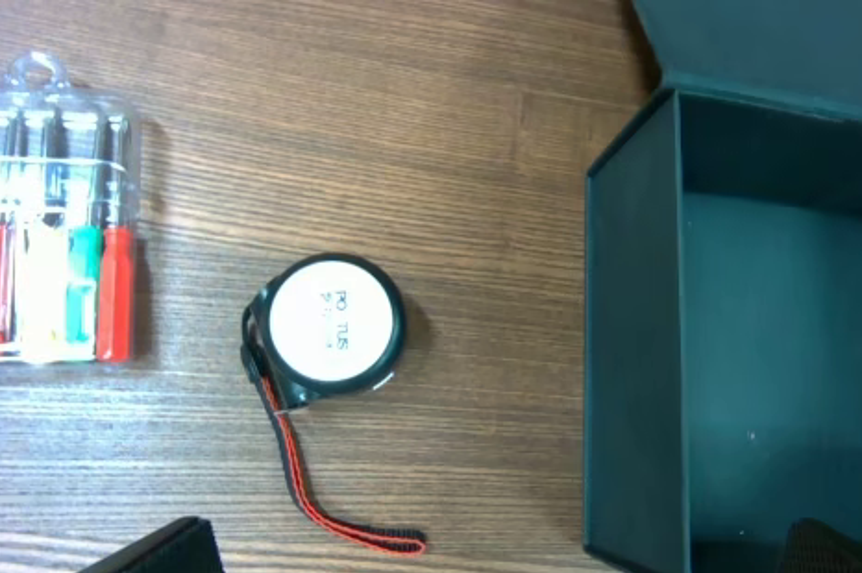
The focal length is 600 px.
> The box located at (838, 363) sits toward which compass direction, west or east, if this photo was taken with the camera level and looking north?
East.
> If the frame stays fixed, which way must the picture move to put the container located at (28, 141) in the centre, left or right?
Right.
